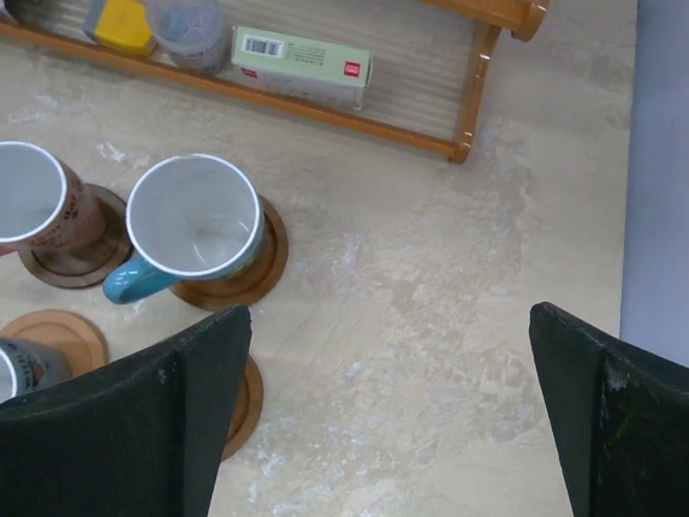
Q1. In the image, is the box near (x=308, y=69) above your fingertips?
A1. yes

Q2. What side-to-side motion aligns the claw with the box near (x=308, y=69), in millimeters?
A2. left by 68

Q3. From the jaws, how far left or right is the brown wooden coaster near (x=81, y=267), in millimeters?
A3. left by 255

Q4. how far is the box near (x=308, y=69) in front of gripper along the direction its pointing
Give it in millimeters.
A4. 285

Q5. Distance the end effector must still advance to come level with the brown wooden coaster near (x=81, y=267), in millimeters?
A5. 155

